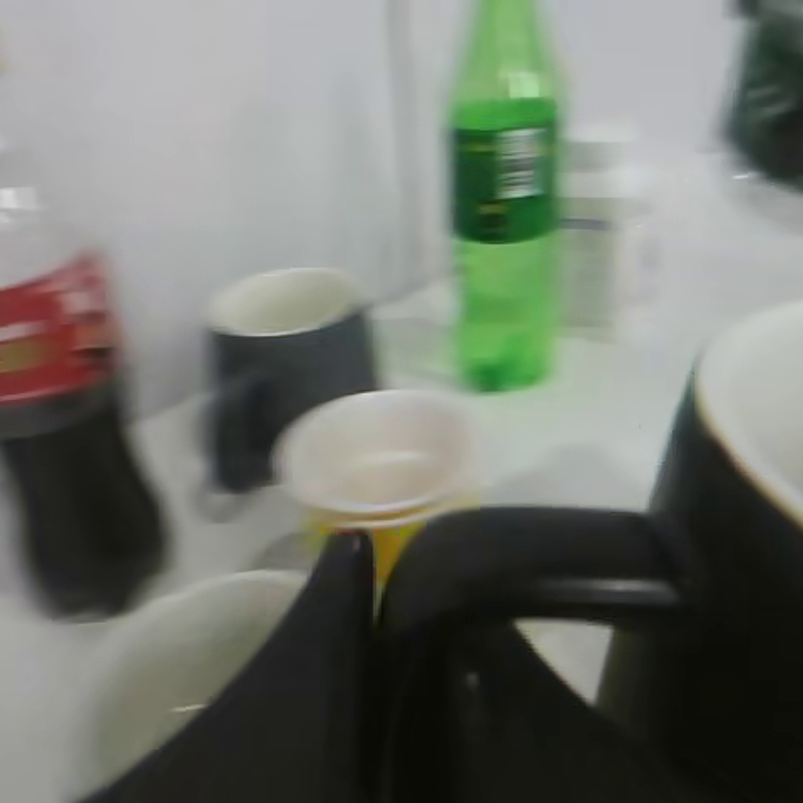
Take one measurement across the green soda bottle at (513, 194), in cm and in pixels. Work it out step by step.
Real span ~ 5.5 cm
Endpoints: (454, 194), (556, 194)
Span in pixels = 556 - 454 = 102 px
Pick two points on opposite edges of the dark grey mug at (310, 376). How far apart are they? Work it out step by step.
Real span ~ 8.7 cm
Endpoints: (212, 386), (375, 370)
Span in pixels = sqrt((375 - 212)**2 + (386 - 370)**2) = 164 px
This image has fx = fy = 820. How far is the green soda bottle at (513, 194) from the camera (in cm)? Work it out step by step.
Distance from the camera = focal length * real span / span in pixels = 820 * 5.5 / 102 = 44.2 cm
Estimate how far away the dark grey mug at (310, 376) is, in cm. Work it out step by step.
Distance from the camera = focal length * real span / span in pixels = 820 * 8.7 / 164 = 43.5 cm
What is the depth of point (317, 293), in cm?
46.4
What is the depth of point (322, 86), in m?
0.528
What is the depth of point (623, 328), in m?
0.540
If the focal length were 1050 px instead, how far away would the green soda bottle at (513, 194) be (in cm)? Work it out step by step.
Distance from the camera = focal length * real span / span in pixels = 1050 * 5.5 / 102 = 56.6 cm
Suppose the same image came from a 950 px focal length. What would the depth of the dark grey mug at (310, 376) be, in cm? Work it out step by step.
Distance from the camera = focal length * real span / span in pixels = 950 * 8.7 / 164 = 50.4 cm
